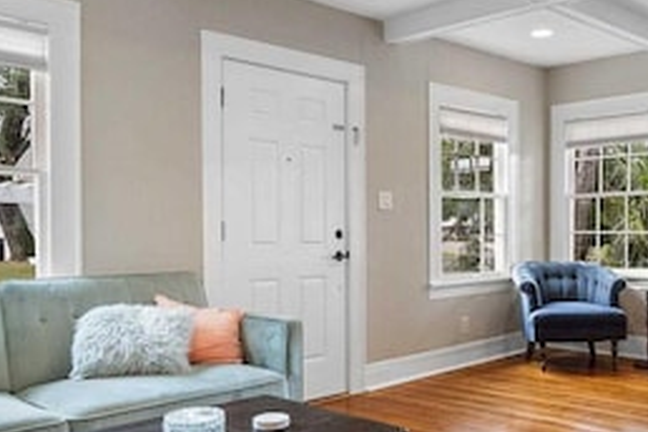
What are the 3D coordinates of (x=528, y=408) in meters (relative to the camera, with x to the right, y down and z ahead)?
(1.21, 1.13, 4.21)

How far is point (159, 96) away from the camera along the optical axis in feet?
13.1

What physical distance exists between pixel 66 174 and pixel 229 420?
1.75 meters

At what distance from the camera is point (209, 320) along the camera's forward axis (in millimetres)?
3512

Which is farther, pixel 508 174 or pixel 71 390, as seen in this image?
pixel 508 174

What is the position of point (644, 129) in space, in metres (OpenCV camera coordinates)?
(2.58, -0.70, 5.67)

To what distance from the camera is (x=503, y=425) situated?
12.7ft

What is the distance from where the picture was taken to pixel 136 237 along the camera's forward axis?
391 centimetres

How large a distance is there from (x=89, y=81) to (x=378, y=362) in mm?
2509

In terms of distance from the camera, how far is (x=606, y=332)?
5.10 meters

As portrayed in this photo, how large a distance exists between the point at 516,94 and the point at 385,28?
154 cm

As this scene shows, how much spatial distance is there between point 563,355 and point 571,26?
2.58 m

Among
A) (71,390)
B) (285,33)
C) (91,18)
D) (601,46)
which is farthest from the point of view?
(601,46)

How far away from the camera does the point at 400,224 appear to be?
17.0ft

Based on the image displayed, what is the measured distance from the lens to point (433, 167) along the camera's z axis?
534 centimetres

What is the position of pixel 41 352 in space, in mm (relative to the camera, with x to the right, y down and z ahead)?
(-1153, 577, 3296)

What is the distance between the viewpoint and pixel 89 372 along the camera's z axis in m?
3.21

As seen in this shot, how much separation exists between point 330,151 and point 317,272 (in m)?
0.77

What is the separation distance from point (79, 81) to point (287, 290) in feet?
5.37

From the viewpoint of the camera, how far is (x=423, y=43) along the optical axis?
531 cm

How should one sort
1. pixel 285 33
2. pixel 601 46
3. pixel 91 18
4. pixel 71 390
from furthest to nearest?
1. pixel 601 46
2. pixel 285 33
3. pixel 91 18
4. pixel 71 390

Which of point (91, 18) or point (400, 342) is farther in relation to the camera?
point (400, 342)
